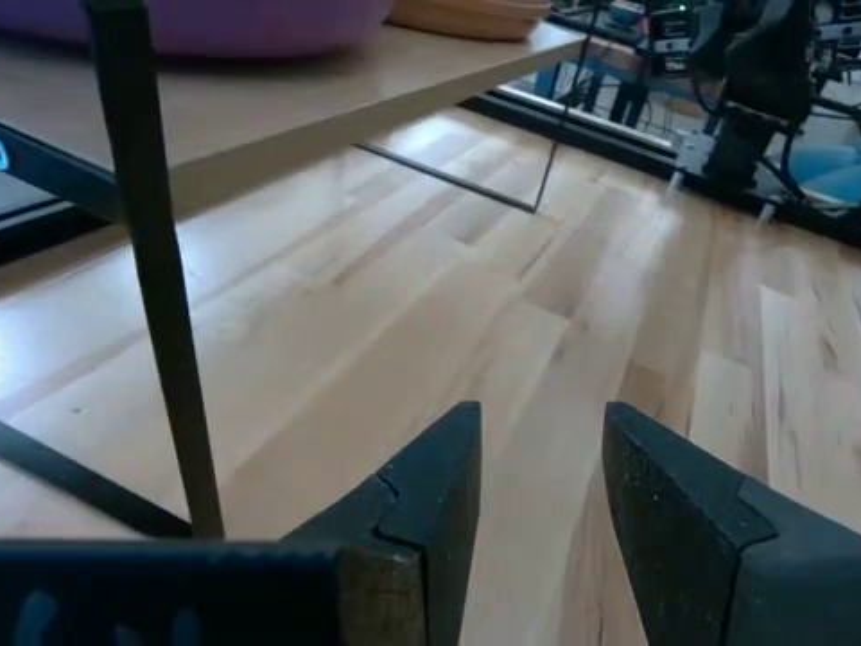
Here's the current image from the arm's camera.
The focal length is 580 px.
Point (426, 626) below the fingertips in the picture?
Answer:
Yes.
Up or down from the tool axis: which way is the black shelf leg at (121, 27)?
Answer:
Move up.
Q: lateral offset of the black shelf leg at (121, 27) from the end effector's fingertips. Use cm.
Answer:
Roughly 7.4 cm to the left.
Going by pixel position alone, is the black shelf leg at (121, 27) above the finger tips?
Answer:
Yes.
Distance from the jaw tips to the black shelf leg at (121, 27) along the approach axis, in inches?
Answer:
0.5 in in the pointing direction.
